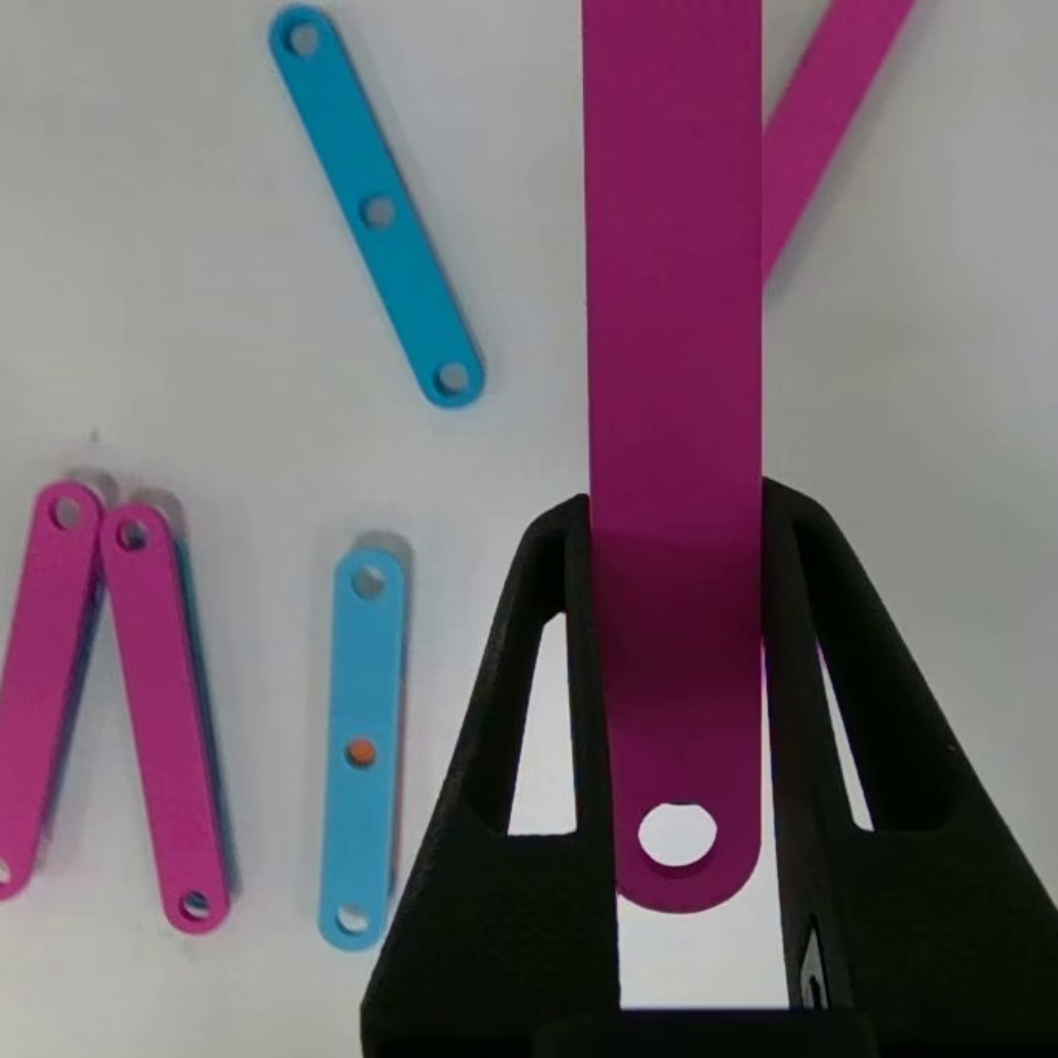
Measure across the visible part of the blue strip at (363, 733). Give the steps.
Actual size: about 11.7 cm
Edge pixels: (354, 949), (372, 547)
Apparent size = sqrt((372 - 354)^2 + (949 - 547)^2) = 402 px
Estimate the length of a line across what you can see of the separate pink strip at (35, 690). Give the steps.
Actual size: about 2.3 cm
Edge pixels: (0, 684), (74, 698)
Apparent size = sqrt((74 - 0)^2 + (698 - 684)^2) = 75 px
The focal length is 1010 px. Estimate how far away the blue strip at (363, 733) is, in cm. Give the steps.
Distance = focal length * actual size / apparent size = 1010 * 11.7 / 402 = 29.4 cm
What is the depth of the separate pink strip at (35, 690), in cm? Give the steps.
Distance = focal length * actual size / apparent size = 1010 * 2.3 / 75 = 31.0 cm
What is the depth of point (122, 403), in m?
0.295
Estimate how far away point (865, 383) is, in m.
0.286
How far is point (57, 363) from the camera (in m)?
0.294
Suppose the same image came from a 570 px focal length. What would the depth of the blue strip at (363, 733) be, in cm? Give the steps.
Distance = focal length * actual size / apparent size = 570 * 11.7 / 402 = 16.6 cm
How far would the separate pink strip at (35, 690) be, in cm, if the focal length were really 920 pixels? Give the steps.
Distance = focal length * actual size / apparent size = 920 * 2.3 / 75 = 28.2 cm
